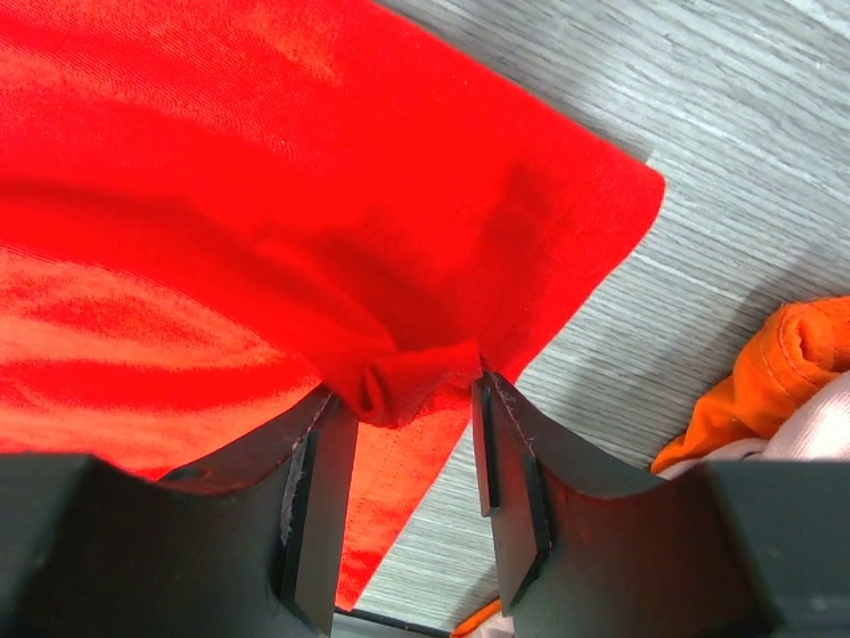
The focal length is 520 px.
The answer for where the red cloth at column 263, row 198 is vertically in the image relative to the orange cloth at column 798, row 352 is up.
Carrying the red cloth at column 263, row 198 to the orange cloth at column 798, row 352 means a horizontal move to the right in the frame.
To place the red cloth at column 263, row 198 at the pale pink cloth at column 816, row 432, the robot would have to move it horizontally to the right in the image.
The vertical direction in the picture that takes the red cloth at column 263, row 198 to the pale pink cloth at column 816, row 432 is down.
